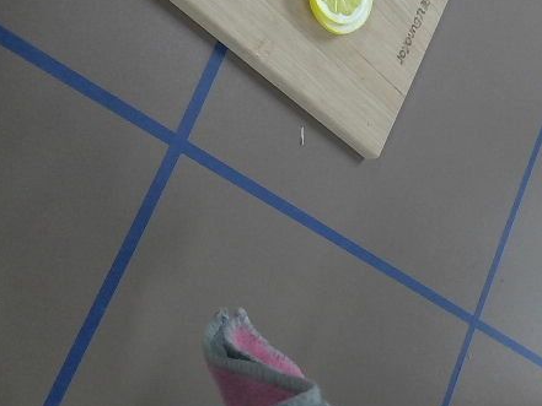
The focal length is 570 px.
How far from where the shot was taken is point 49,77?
0.364m

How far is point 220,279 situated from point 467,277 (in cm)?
29.9

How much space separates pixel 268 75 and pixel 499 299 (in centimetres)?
38.2

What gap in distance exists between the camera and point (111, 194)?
1.276ft

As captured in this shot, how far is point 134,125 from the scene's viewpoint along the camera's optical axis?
0.396 meters

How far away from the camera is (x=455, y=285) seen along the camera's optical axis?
0.594 metres

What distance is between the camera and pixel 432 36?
53.4cm

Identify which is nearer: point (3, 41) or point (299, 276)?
point (3, 41)

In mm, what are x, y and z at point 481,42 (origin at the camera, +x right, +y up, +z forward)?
(216, 165, 596)

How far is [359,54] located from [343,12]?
0.046m

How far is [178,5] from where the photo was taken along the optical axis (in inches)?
15.98

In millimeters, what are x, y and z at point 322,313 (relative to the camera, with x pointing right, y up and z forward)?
(45, -97, 497)

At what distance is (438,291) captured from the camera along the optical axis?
580mm

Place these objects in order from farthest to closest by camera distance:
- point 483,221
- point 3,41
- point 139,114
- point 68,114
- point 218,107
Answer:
1. point 483,221
2. point 218,107
3. point 139,114
4. point 68,114
5. point 3,41

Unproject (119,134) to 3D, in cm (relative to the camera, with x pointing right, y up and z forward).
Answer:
(-10.3, 4.7, 39.1)

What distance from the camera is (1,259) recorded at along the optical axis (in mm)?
352

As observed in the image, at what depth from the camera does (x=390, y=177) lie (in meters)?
0.534

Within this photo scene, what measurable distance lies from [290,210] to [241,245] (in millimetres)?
54

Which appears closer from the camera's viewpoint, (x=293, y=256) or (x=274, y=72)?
(x=274, y=72)

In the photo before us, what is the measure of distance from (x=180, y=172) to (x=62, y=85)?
9.8 cm

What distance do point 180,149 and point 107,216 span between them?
7.2 cm

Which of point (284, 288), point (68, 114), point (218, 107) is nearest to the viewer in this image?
point (68, 114)
